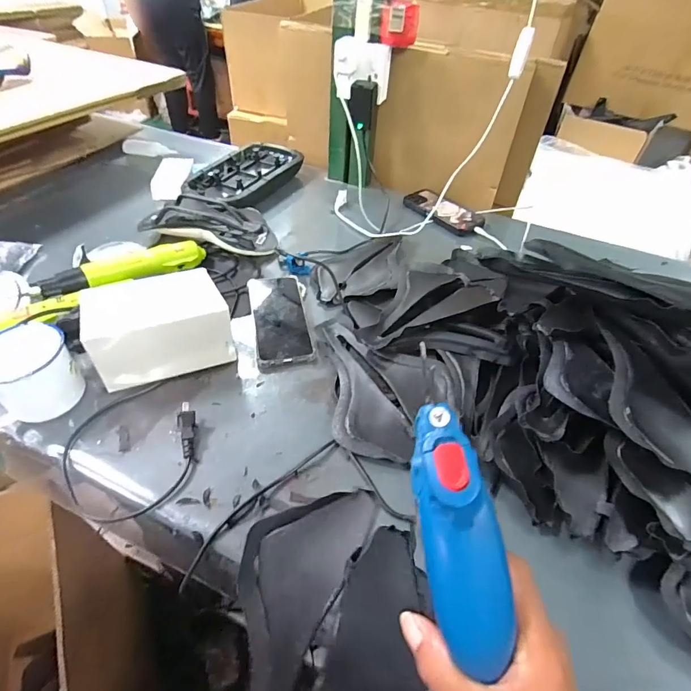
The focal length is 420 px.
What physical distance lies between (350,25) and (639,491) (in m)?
0.833

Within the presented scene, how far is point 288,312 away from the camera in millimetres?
624

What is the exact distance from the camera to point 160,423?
489mm

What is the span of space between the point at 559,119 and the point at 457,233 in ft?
6.841

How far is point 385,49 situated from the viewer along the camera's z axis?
740 millimetres

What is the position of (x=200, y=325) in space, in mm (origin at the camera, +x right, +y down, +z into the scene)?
(-168, -23, 486)

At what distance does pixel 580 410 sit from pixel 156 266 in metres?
0.594

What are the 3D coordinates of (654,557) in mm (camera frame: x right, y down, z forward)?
(277, 190, 376)

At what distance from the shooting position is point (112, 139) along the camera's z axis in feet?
3.279

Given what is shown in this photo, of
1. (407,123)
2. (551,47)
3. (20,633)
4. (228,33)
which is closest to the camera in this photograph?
(407,123)

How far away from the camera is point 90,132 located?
3.159ft

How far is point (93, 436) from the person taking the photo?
1.545 ft

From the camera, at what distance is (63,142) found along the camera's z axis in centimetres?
90.5

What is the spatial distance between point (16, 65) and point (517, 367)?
1.113 m

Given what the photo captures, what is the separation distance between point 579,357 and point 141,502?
48.1cm

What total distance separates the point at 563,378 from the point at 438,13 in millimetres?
2481

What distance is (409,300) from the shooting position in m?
0.607

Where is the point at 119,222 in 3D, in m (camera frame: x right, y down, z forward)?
(-0.430, -0.235, 0.800)

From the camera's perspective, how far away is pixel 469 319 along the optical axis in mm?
600

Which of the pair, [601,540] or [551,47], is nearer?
[601,540]

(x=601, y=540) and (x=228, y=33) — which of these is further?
(x=228, y=33)

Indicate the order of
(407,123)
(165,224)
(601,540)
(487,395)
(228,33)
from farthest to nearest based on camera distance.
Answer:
(228,33)
(407,123)
(165,224)
(487,395)
(601,540)

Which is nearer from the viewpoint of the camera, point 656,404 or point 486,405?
point 656,404
